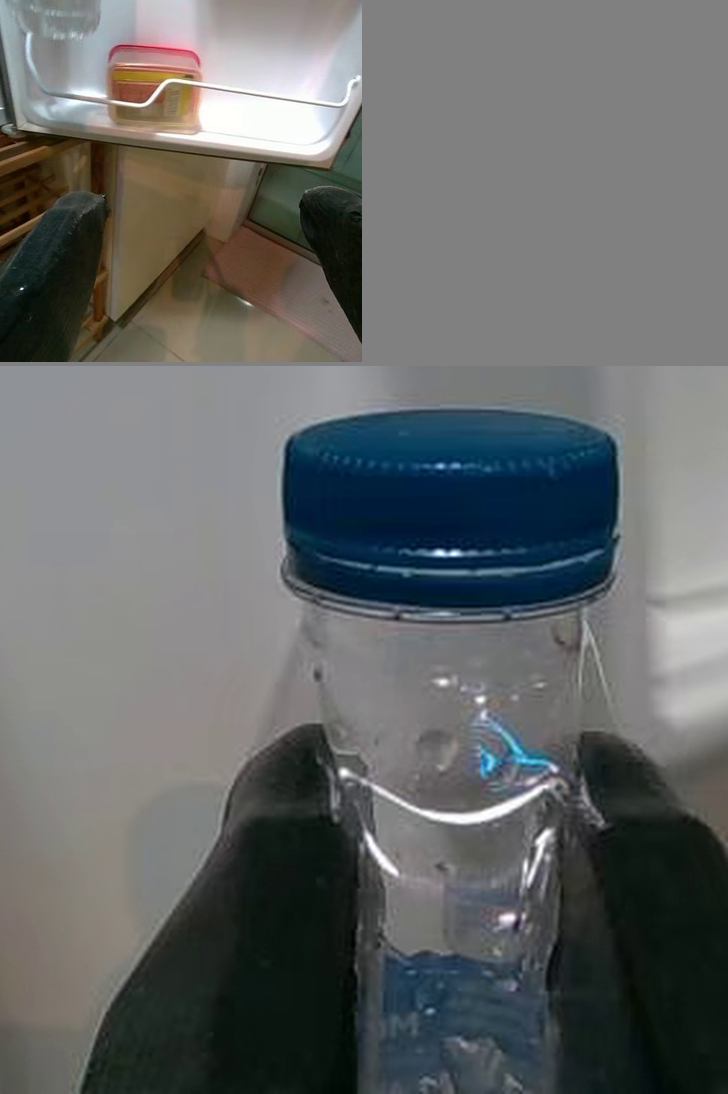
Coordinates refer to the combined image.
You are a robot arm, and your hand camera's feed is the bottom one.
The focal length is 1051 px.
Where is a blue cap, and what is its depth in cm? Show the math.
Position in the image: (454, 503)
Endpoints: (284, 512), (618, 512)
Size in the image = 618 − 284 = 334 px
True size ≈ 2.6 cm
Depth = focal length × true size / size in the image = 1051 × 2.6 / 334 = 8.2 cm
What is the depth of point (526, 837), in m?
0.084
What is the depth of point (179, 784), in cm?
20.9
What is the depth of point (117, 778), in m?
0.203
